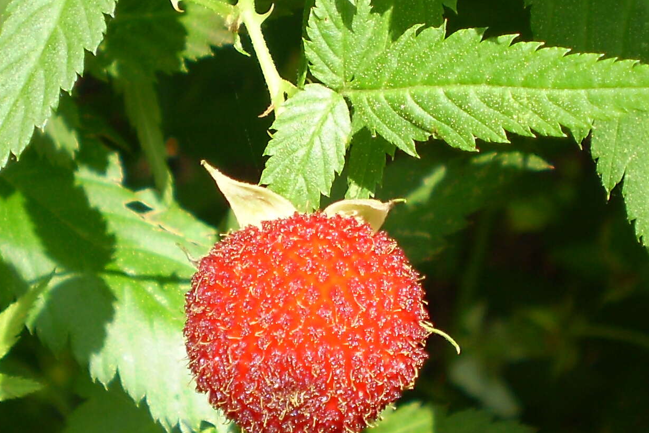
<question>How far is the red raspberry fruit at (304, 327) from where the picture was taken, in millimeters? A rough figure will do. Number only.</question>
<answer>118</answer>
